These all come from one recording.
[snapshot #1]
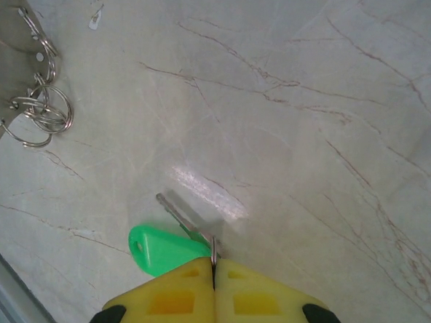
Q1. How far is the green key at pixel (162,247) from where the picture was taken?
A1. 4.4 in

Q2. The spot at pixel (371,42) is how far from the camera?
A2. 3.0 in

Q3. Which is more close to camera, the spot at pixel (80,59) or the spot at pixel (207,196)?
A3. the spot at pixel (207,196)

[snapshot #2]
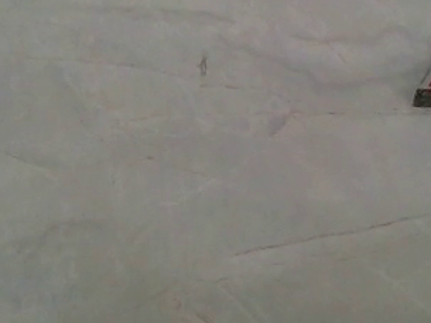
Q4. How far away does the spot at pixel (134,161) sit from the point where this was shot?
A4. 7.7 in

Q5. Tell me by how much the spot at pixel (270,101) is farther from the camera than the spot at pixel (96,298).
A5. 1.5 in

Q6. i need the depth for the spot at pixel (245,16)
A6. 9.3 in

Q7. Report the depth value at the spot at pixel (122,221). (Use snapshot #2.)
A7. 7.1 in

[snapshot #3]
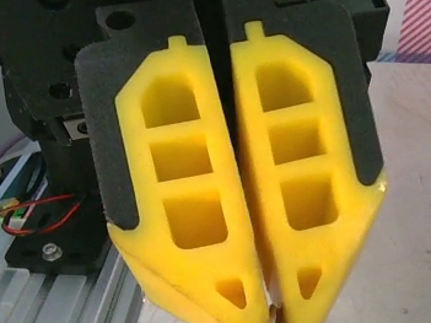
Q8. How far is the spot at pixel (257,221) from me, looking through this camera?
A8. 3.8 in

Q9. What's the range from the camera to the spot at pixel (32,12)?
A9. 4.4 in

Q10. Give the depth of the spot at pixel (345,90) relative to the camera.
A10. 3.8 in

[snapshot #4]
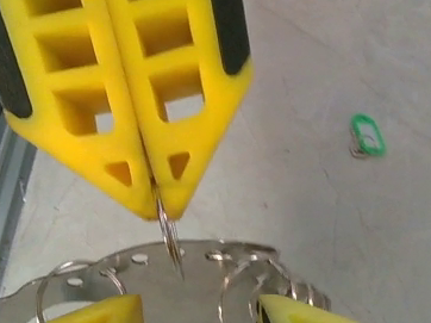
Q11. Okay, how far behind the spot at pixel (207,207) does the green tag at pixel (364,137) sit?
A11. 2.5 in

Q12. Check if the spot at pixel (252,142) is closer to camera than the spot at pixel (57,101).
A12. no

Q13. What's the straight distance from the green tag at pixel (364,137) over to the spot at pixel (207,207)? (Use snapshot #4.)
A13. 6.2 in

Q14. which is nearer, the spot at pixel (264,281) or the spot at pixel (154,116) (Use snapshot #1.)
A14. the spot at pixel (264,281)

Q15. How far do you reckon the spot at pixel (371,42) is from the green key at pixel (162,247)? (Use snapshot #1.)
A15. 3.8 in

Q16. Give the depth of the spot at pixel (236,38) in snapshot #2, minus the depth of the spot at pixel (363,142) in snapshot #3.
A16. 5.2 in

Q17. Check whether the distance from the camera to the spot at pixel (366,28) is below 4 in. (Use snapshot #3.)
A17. no

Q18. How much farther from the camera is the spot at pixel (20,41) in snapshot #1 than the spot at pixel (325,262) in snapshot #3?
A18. 1.4 in

